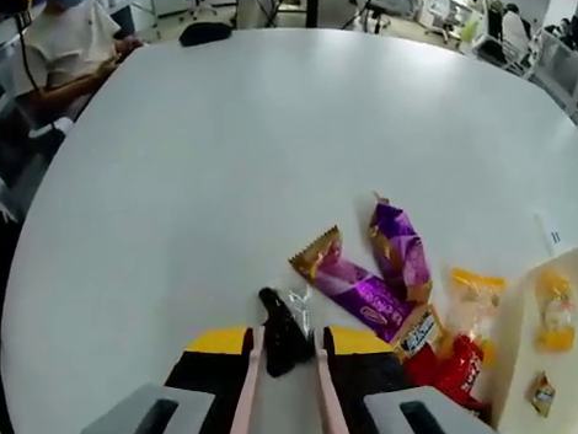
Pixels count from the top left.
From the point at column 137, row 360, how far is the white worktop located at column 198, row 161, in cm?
roughly 16.6 cm

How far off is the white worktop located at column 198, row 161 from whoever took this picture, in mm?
roughly 214 mm

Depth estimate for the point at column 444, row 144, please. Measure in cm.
roughly 23.9 cm

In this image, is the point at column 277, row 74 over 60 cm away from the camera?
no

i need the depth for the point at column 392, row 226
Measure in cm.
roughly 16.0 cm

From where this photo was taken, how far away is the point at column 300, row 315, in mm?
roughly 148 mm

